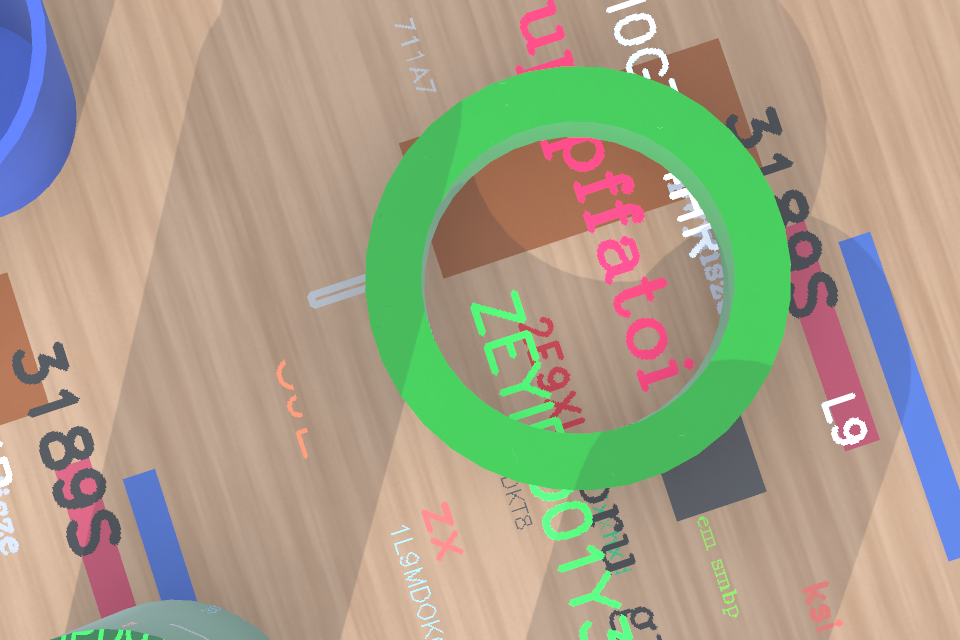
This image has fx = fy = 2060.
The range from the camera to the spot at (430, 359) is 49.8 centimetres.
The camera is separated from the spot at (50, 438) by 52.1 centimetres.
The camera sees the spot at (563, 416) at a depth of 52.1 centimetres.
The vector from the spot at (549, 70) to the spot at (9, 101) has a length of 13.8 centimetres.
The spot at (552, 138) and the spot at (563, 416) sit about 7.1 centimetres from each other.
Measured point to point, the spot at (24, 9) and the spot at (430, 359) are 12.6 centimetres apart.
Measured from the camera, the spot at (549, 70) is 50.2 centimetres away.
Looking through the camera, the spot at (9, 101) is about 52.3 centimetres away.
